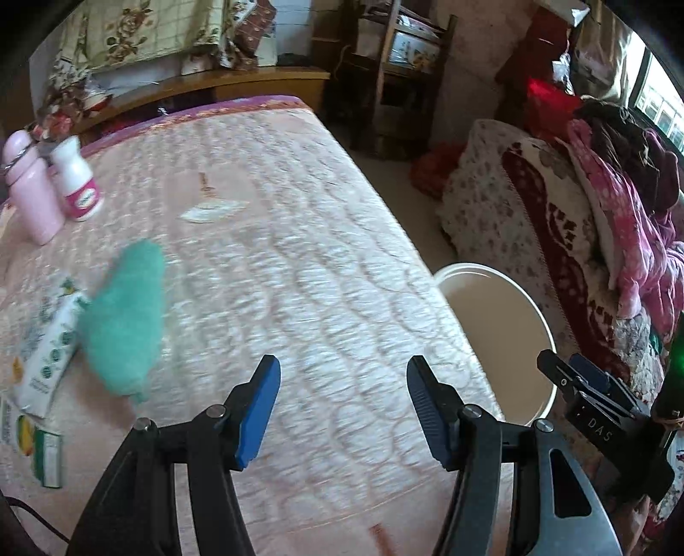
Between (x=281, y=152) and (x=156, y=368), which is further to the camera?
(x=281, y=152)

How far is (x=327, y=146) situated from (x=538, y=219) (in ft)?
1.73

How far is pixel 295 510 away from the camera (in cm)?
11.5

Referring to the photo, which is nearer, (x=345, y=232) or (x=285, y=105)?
(x=345, y=232)

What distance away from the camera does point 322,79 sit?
0.96m

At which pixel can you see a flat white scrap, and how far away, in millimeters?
(213,210), 235 millimeters

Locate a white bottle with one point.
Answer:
(77, 180)

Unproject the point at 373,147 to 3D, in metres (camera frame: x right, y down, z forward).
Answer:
(0.163, -0.728, 1.161)

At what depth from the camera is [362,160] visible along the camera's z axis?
1.19 m

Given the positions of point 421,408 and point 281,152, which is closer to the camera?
point 421,408

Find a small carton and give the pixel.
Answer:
(49, 458)

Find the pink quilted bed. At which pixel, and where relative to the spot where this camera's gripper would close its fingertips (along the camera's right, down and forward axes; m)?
(299, 239), offset (-0.037, -0.083, 0.098)

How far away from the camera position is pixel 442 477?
13.6 cm

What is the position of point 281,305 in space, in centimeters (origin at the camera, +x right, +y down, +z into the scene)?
(-4.4, 0.9, 19.1)

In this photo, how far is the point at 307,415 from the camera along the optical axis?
15.1cm

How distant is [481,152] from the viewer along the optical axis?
0.63 metres

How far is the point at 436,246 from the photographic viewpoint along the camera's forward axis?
0.92m

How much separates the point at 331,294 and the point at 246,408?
0.441ft

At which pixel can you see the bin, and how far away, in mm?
(526, 299), 362 mm

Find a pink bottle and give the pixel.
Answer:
(30, 192)

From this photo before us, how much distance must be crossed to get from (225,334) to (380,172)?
3.871 ft

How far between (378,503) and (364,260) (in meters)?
0.19

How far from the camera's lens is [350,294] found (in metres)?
0.21
